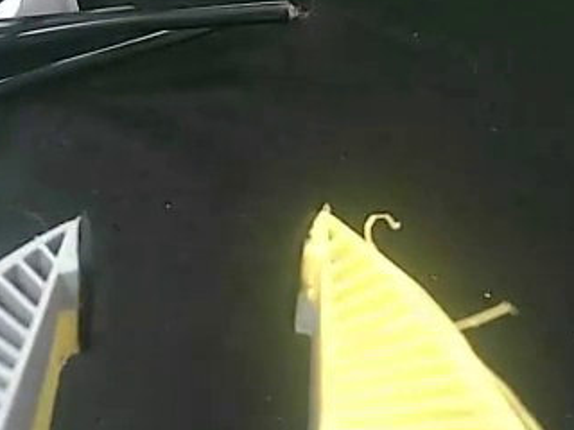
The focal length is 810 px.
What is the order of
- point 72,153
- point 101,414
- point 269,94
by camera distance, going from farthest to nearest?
1. point 269,94
2. point 72,153
3. point 101,414

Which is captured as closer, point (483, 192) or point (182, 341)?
point (182, 341)

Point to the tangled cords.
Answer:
(156, 24)

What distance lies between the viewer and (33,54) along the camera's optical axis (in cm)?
21.8

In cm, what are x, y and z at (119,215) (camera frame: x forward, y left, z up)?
(21.4, 4.4, -0.1)

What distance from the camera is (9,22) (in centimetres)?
20.5

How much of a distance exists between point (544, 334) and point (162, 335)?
103mm

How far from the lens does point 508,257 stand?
244mm

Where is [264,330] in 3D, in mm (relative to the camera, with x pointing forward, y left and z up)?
(213, 6, -29)

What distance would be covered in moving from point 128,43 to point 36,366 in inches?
5.95

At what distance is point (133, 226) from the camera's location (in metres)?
0.214

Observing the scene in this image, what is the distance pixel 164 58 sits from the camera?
0.785 ft

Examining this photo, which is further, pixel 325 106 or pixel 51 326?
pixel 325 106

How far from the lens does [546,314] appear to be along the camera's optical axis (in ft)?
0.784

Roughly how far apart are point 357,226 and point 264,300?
36mm

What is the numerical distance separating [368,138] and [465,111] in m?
0.036

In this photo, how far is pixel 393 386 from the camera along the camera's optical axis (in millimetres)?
95

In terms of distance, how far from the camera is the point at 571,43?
28.9 cm
